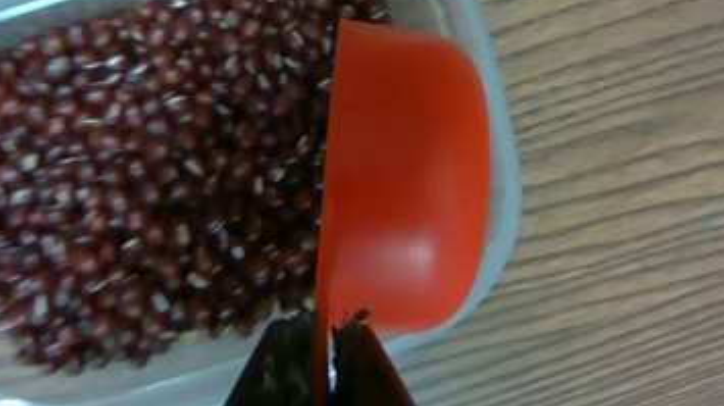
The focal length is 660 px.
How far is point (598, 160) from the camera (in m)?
0.249
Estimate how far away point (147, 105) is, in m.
0.182
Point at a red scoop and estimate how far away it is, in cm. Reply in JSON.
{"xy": [404, 176], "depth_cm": 11.4}
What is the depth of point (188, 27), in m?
0.186
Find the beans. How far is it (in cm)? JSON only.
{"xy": [121, 205], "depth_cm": 17.8}
